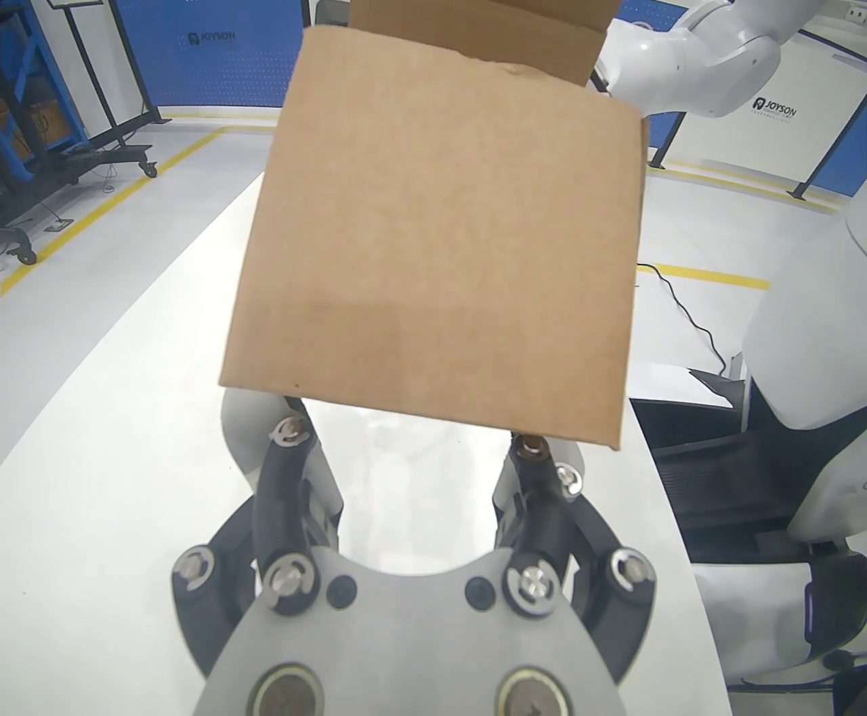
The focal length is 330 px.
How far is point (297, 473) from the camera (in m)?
0.082
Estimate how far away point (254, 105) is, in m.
2.657
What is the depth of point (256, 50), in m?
2.342
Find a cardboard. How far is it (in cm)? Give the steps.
Pixel: (443, 247)
Edge pixels: (258, 202), (634, 262)
Size in pixels = √((634 − 258)² + (262 − 202)²) = 381 px
Real size ≈ 9.2 cm
Depth = focal length × real size ÷ size in pixels = 330 × 9.2 ÷ 381 = 8.0 cm
